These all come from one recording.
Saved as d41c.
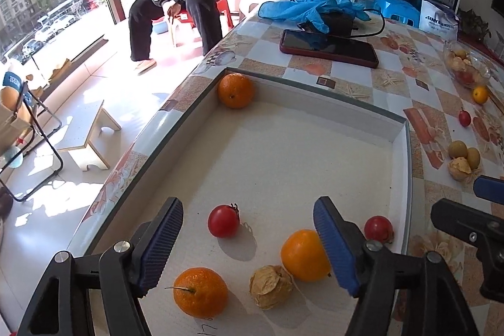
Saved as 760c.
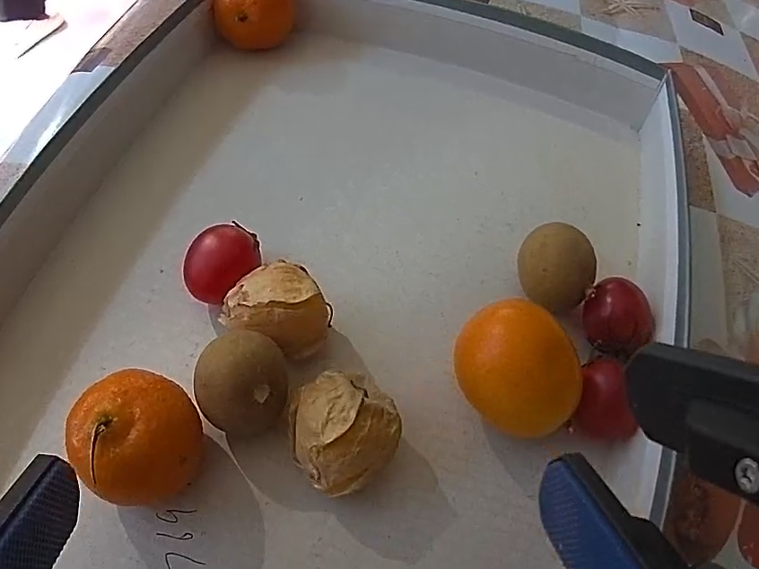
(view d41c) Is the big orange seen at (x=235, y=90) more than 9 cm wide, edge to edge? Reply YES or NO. NO
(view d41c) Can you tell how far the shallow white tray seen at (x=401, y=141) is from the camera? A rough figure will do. 19 cm
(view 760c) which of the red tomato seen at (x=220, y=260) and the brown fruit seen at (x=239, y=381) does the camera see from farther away The red tomato
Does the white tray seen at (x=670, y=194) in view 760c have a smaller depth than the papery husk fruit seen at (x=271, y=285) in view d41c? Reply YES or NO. NO
